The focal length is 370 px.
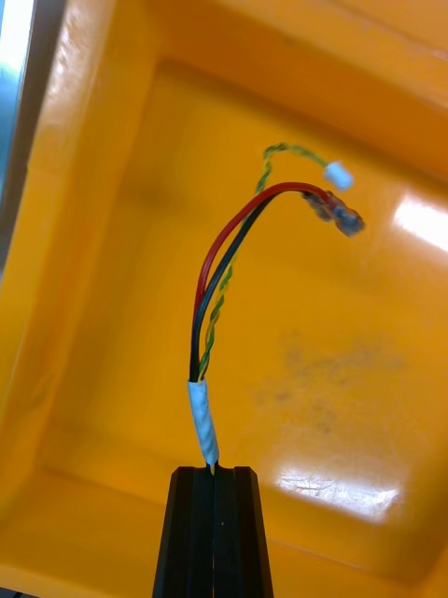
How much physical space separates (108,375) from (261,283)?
11.2cm

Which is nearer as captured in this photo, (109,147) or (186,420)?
(109,147)

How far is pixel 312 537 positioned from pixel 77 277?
0.246 metres

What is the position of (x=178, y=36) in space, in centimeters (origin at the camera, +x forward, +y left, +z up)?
(16.3, 1.7, 11.7)

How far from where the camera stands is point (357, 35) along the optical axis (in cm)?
13.0

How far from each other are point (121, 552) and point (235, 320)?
156mm

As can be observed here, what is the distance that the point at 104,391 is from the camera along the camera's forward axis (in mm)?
236

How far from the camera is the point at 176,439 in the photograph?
24.5cm

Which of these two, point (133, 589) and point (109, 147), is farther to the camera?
point (133, 589)

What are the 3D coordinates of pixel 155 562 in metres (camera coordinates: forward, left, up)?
(0.222, 0.037, -0.161)

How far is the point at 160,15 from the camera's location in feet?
0.491

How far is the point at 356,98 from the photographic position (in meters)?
0.155

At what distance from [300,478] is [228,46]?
0.842ft

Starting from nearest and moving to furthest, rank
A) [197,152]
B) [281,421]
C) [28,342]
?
[28,342] → [197,152] → [281,421]

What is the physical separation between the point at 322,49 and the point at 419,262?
0.134 m

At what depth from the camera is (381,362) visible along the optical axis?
0.756ft

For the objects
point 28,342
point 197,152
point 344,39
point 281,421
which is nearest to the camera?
point 344,39

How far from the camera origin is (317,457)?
0.248 metres

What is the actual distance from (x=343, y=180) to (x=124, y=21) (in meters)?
0.129

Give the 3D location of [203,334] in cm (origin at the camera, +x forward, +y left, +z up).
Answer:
(22.5, 0.8, -2.2)

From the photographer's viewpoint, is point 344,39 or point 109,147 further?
point 109,147

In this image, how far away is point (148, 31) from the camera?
0.531 feet

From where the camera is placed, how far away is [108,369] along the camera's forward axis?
232mm
